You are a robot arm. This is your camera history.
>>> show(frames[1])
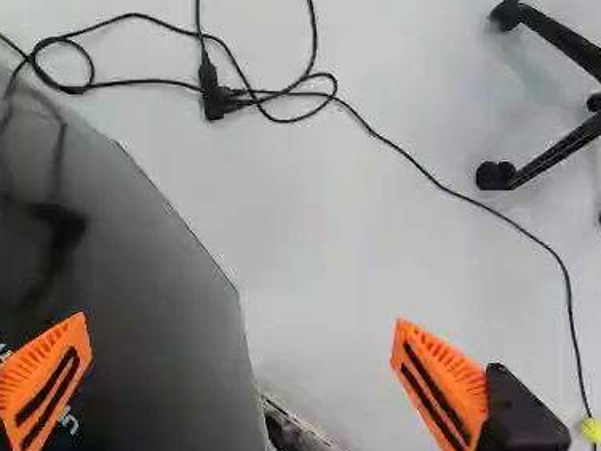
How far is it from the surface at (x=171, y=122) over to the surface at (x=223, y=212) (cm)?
23.9 centimeters.

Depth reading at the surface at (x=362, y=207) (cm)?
98.7 centimeters.

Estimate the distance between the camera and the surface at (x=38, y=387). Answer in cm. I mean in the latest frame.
11.9 centimeters.

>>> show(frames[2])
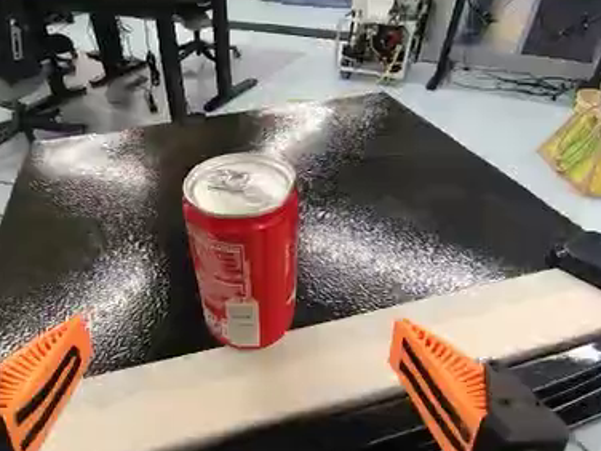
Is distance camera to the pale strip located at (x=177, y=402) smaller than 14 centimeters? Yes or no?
No.

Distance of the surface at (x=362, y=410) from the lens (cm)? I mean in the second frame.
21.2 centimeters.

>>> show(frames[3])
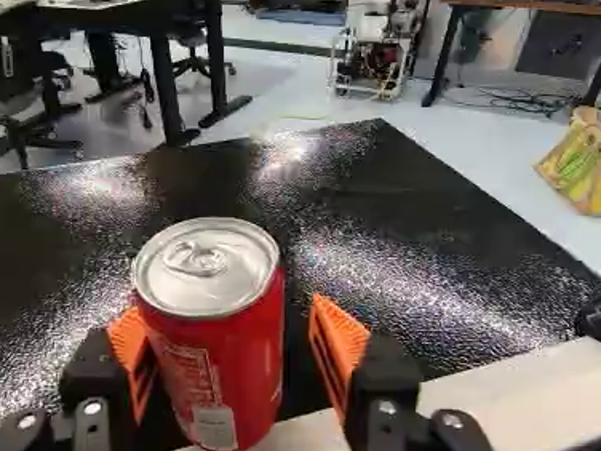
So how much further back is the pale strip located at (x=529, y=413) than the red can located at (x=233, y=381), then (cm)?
7.2 centimeters.

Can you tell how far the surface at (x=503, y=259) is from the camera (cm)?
31.4 centimeters.

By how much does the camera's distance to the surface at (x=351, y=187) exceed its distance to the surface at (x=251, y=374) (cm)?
24.4 centimeters.

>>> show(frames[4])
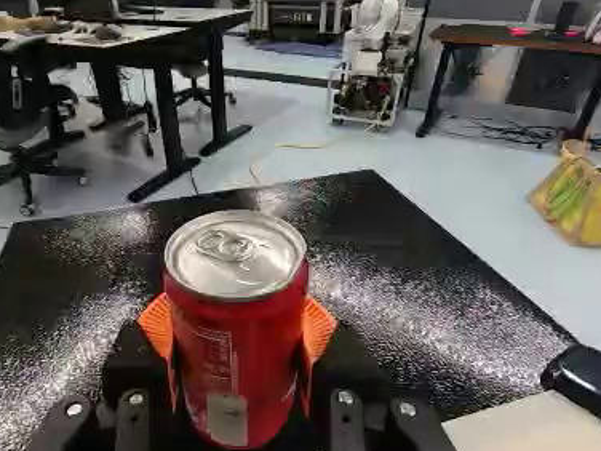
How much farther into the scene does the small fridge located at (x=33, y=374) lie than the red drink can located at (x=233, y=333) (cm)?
11.8 centimeters.

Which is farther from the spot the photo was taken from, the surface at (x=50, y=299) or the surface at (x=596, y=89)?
The surface at (x=596, y=89).

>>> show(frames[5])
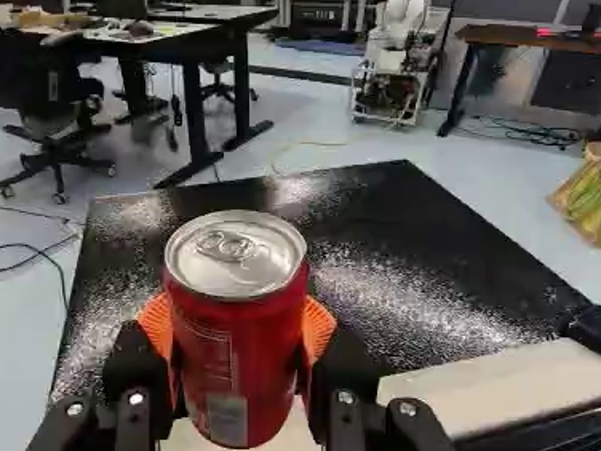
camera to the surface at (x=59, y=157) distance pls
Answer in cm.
207.7 centimeters.

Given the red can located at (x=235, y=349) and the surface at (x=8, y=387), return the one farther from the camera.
The surface at (x=8, y=387).

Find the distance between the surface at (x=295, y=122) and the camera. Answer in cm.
309.0 centimeters.

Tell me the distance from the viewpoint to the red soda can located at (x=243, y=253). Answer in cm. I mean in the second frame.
17.4 centimeters.

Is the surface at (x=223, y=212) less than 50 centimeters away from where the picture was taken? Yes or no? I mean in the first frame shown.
No.

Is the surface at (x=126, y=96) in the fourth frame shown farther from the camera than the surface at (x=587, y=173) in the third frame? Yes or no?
Yes.

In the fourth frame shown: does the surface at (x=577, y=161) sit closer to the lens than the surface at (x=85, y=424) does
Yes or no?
No.

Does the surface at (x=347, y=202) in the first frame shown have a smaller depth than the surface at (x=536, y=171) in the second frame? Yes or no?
Yes.

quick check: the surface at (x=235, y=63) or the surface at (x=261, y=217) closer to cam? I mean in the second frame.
The surface at (x=261, y=217).

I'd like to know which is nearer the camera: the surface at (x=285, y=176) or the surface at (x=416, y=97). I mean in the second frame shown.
The surface at (x=285, y=176).

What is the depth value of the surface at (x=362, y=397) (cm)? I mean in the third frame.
13.0 centimeters.

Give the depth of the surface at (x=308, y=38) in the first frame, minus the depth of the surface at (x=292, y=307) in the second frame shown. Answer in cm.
68.8 centimeters.

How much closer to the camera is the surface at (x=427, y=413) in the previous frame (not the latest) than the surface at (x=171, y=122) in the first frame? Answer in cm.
73.5 centimeters.

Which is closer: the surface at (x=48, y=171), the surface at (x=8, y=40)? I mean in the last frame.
The surface at (x=8, y=40).

